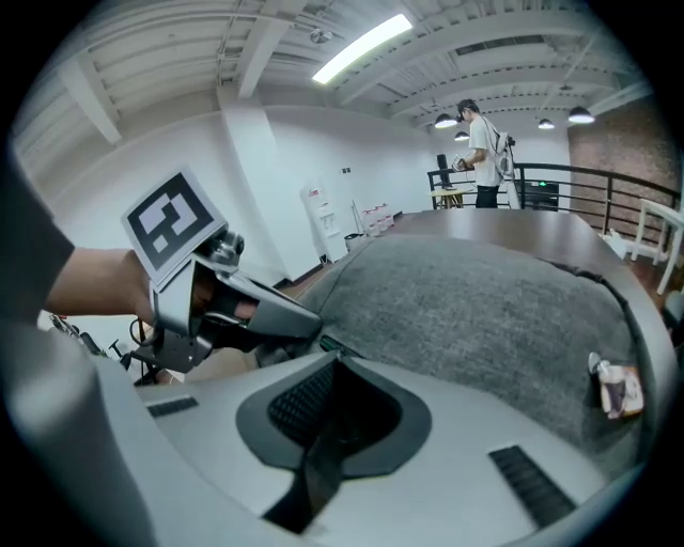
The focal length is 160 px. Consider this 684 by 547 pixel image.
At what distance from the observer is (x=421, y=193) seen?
385.5 centimetres

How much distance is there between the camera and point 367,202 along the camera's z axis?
2940mm

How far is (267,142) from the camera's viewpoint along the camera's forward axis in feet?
5.222

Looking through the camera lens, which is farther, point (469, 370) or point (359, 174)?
point (359, 174)

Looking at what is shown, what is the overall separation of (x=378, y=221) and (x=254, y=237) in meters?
2.232

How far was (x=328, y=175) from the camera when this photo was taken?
2.453 meters

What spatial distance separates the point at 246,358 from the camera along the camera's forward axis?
0.264 m

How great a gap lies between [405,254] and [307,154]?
9.170 feet

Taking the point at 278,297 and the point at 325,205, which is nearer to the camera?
the point at 278,297

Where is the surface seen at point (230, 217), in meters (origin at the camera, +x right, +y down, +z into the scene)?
(-1.397, -0.674, 1.735)

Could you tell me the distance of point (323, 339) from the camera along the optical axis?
0.441 ft

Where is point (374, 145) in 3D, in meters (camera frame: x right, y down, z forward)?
(0.702, -2.683, 2.909)

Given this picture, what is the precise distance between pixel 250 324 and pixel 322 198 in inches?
93.08

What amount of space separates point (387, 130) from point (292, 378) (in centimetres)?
466.0

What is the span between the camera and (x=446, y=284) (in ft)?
0.378

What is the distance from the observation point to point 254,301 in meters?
0.113

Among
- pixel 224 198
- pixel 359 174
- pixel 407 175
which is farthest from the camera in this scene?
pixel 407 175
